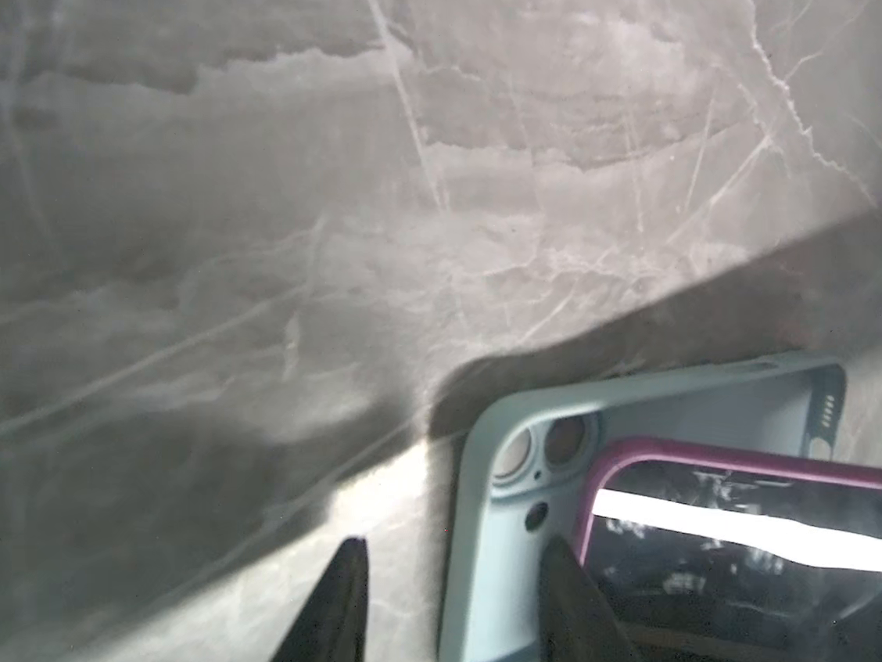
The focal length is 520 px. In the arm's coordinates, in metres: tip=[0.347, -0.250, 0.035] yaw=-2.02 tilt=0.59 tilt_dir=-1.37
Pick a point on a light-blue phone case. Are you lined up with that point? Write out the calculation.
Light-blue phone case: pixel (484, 527)
Going straight down, the gripper lands at: (406, 510)
Offset right in the picture ~ 0.017 m
Offset up in the picture ~ -0.005 m
Picture right, in the arm's axes = (cos(yaw), sin(yaw)) = (cos(-2.02), sin(-2.02)) = (-0.434, -0.901)
Picture up, in the arm's axes = (-sin(yaw), cos(yaw)) = (0.901, -0.434)
Move = offset right * picture right + offset up * picture up = 0.017 * (-0.434, -0.901) + (-0.005) * (0.901, -0.434) = (-0.012, -0.013) m
New position = tip + move = (0.347, -0.250) + (-0.012, -0.013) = (0.335, -0.263) m
Distance to move = sqrt((-0.012)**2 + (-0.013)**2) = 0.018 m
Lined up (within 0.02 m)? 0.018 < 0.02, so yes
